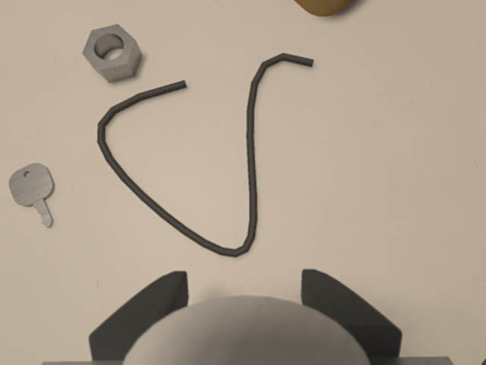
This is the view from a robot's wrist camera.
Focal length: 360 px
Query: I need to point straight at the key at [33, 189]. How much left/right, how much up/down? (Unit: centimetres) Use signs: + is right and up.
Result: [-13.6, 1.5]
Query: For the nut at [110, 42], what's the left/right correction for the gripper? (Unit: centimetres) Positive means right.
Result: -9.4
Query: How far is point [58, 101] from the end of the gripper fingers? (Unit: centimetres)
Result: 19.0
